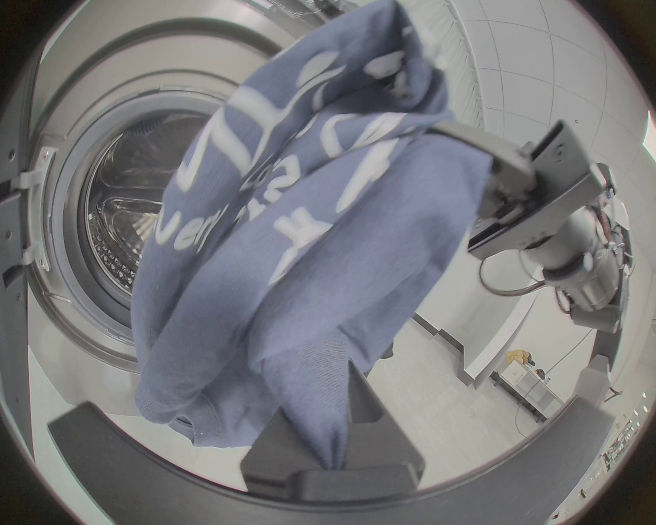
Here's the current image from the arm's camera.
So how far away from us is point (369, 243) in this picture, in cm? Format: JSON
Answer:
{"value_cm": 6.6}
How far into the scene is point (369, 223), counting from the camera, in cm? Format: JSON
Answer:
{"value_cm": 6.5}
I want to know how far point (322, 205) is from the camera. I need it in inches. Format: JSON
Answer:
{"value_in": 2.4}
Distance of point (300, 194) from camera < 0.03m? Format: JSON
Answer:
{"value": false}
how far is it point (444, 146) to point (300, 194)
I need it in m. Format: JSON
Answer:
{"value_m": 0.067}
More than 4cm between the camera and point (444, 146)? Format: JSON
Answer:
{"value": true}
